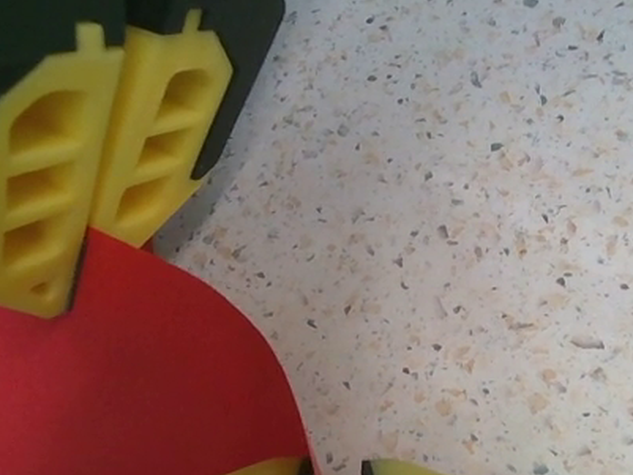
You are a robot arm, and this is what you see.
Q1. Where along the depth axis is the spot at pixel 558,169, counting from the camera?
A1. Approximately 14.5 centimeters.

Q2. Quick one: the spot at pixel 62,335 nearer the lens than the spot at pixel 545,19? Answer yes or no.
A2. Yes.

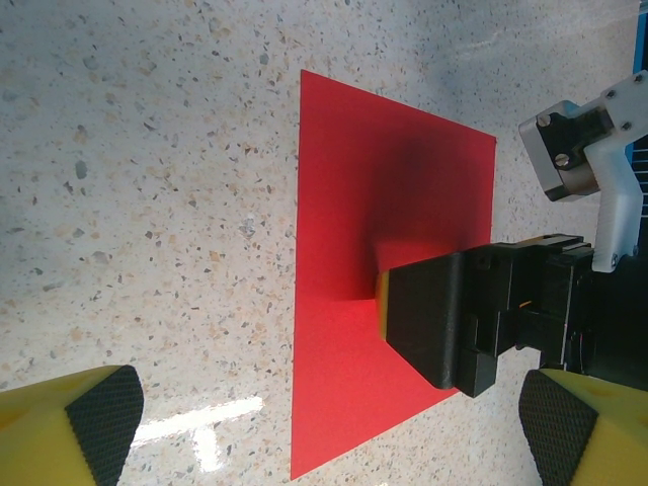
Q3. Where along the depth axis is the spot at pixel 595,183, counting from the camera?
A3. Approximately 17.0 centimeters.

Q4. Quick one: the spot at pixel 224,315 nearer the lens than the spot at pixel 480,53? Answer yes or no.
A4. Yes.

